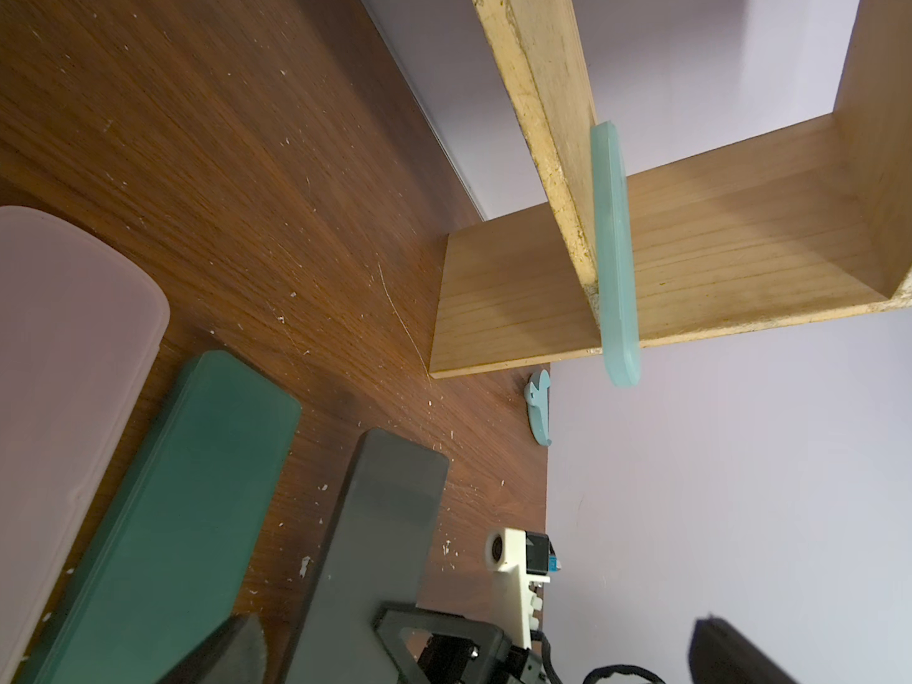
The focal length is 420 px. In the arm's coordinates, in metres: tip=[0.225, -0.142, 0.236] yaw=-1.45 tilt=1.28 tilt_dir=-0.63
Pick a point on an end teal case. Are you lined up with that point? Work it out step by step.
End teal case: at (155, 585)
Spot straight below the gripper: (43, 588)
Gap right in the image ~ 0.040 m
Gap up in the image ~ -0.003 m
Image right, in the arm's axes = (cos(yaw), sin(yaw)) = (cos(-1.45), sin(-1.45)) = (0.121, -0.993)
Image up, in the arm's axes = (-sin(yaw), cos(yaw)) = (0.993, 0.121)
Move = gap right * image right + gap up * image up = 0.040 * (0.121, -0.993) + (-0.003) * (0.993, 0.121) = (0.002, -0.040) m
Goal = tip + move = (0.225, -0.142) + (0.002, -0.040) = (0.227, -0.182) m
Distance to move = sqrt(0.002**2 + (-0.040)**2) = 0.040 m
Lined up (within 0.02 m)? 0.040 >= 0.02, so no
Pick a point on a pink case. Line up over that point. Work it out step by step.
Pink case: at (26, 337)
Spot straight below the gripper: (43, 588)
Gap right in the image ~ -0.027 m
Gap up in the image ~ 0.095 m
Image right, in the arm's axes = (cos(yaw), sin(yaw)) = (cos(-1.45), sin(-1.45)) = (0.121, -0.993)
Image up, in the arm's axes = (-sin(yaw), cos(yaw)) = (0.993, 0.121)
Move = gap right * image right + gap up * image up = -0.027 * (0.121, -0.993) + 0.095 * (0.993, 0.121) = (0.091, 0.038) m
Goal = tip + move = (0.225, -0.142) + (0.091, 0.038) = (0.316, -0.104) m
Distance to move = sqrt(0.091**2 + 0.038**2) = 0.099 m
Lined up to begin with (within 0.02 m)? 0.099 >= 0.02, so no
